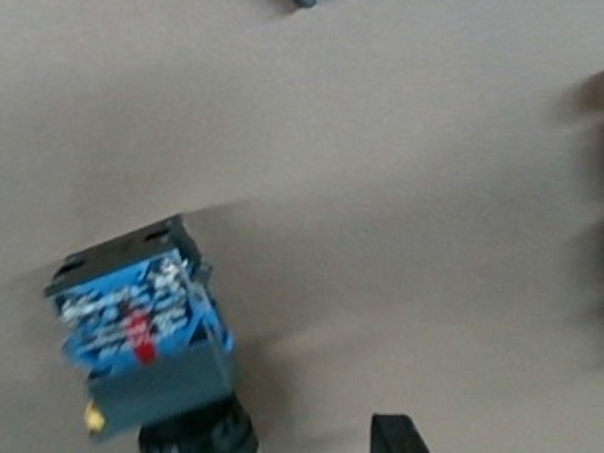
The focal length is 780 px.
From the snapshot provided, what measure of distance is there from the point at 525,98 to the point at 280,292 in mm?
81

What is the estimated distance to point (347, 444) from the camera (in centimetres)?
22.7

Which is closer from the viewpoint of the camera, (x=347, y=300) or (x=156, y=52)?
(x=156, y=52)

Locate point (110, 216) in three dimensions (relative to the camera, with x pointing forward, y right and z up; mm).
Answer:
(198, -50, 3)

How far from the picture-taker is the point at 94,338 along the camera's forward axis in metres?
0.182

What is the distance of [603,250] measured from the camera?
0.220m

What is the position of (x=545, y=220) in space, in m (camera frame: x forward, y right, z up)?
(0.214, 0.063, 0.002)

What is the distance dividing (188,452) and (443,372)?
0.075m

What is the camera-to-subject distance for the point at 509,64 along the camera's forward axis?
0.200 metres

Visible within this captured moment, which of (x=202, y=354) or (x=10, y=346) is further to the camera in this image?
(x=10, y=346)

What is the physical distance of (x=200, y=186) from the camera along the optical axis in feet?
0.653

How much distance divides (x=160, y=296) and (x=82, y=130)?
4.7cm

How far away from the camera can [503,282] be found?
8.59 inches

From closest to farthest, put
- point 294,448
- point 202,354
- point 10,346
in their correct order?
point 202,354 < point 10,346 < point 294,448

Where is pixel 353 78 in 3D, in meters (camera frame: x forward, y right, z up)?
(0.196, 0.013, 0.037)

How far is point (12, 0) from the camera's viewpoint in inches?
7.01

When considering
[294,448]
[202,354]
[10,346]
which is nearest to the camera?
[202,354]

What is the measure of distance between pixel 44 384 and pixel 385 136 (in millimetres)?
114

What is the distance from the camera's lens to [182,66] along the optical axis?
189 millimetres

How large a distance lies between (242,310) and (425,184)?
59 millimetres

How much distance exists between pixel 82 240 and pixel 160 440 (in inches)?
2.12

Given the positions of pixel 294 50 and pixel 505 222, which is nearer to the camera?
pixel 294 50

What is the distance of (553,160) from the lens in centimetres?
21.0
